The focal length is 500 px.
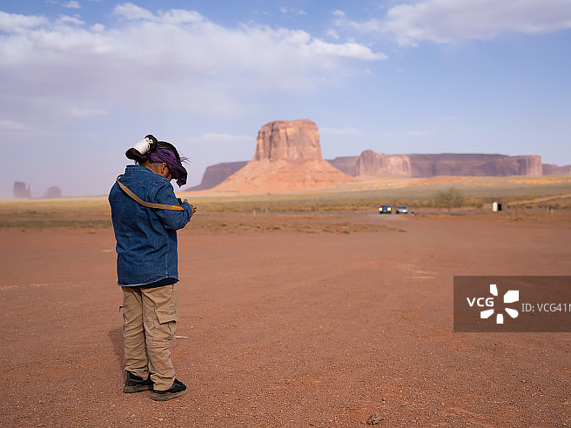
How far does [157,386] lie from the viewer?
4.02 metres

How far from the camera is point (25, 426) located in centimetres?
358

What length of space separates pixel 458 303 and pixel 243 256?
9139 millimetres

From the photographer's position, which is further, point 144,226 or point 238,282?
point 238,282

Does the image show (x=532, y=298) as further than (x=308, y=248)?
No

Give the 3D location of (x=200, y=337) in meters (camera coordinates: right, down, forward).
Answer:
(-1.01, 1.48, 6.01)

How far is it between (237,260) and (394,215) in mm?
35565

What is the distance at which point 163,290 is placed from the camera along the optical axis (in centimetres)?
394

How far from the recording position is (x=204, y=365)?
16.1 feet

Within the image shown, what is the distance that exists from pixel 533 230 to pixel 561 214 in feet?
50.1

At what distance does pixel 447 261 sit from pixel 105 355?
10736 millimetres

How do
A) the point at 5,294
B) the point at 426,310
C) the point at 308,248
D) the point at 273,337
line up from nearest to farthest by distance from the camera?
the point at 273,337
the point at 426,310
the point at 5,294
the point at 308,248

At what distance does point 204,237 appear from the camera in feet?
81.5

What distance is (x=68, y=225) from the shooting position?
34.4 meters

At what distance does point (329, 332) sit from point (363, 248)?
12313 mm

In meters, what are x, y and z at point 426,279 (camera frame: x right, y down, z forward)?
(3.00, 1.40, 10.55)

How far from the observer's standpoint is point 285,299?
27.7 feet

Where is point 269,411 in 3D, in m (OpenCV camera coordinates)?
(-0.12, 1.50, 3.80)

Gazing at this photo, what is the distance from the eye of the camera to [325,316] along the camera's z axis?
23.4 feet

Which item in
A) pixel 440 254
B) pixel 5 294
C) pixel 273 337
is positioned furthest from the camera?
pixel 440 254

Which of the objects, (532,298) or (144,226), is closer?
(144,226)

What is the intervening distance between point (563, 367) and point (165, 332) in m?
3.76

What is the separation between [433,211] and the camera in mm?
53824
